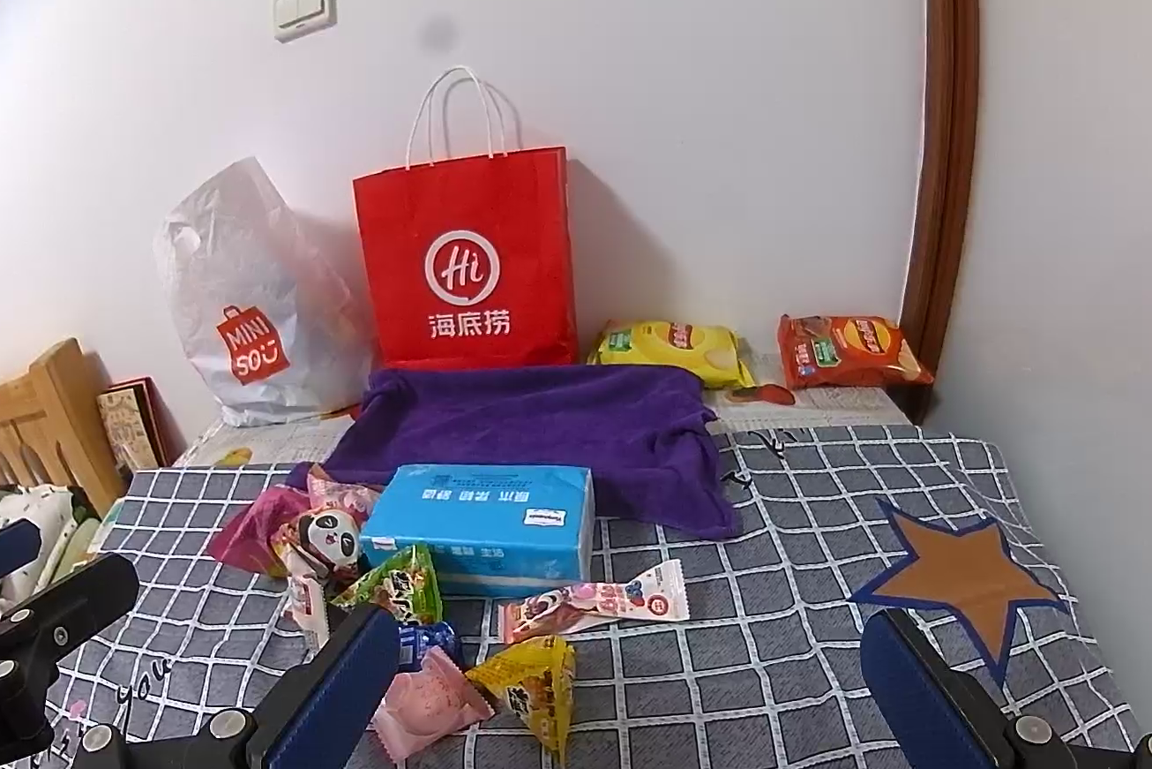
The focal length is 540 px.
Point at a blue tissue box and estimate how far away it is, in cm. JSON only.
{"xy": [504, 531], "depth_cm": 34.0}
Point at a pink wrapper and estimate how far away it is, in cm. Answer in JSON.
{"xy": [431, 703], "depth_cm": 25.9}
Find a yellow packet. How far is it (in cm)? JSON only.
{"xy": [529, 675], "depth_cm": 25.7}
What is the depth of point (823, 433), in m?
0.524
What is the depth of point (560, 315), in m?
0.572
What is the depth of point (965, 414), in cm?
61.6
